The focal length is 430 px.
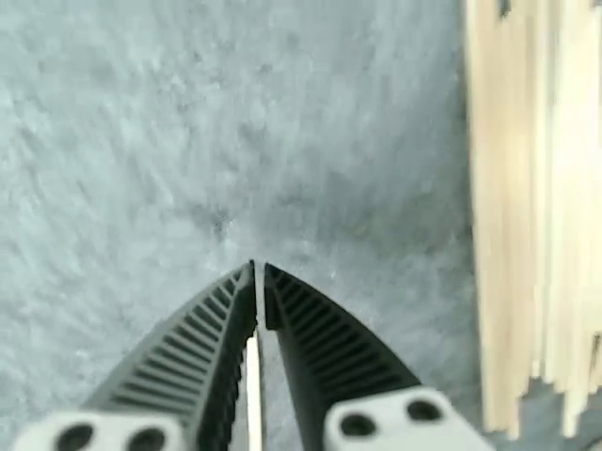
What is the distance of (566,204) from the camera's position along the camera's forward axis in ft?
0.534

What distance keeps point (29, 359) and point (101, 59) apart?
0.129 meters

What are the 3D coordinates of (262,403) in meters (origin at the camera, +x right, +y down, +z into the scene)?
(-0.012, 0.079, 0.187)

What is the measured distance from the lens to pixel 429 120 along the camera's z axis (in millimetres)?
157

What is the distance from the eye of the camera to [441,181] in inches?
6.49

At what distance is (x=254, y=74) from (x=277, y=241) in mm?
61

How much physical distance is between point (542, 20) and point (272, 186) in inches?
4.18

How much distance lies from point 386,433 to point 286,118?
11.0 cm

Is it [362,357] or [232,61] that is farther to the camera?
[232,61]

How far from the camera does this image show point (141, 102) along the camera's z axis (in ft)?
0.482

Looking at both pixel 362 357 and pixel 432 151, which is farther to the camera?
pixel 432 151

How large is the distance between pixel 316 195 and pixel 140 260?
7.2 cm

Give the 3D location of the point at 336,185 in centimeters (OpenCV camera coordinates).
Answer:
(1.7, -1.3, 16.0)

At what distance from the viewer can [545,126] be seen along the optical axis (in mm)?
155

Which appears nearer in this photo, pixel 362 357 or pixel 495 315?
pixel 362 357

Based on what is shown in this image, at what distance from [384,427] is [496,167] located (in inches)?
4.77

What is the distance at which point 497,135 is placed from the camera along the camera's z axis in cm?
15.7

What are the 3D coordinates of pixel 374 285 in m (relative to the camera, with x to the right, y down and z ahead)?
(0.034, 0.026, 0.174)

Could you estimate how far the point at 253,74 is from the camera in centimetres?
14.8

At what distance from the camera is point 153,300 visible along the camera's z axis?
0.567 ft

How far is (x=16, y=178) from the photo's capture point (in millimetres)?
152
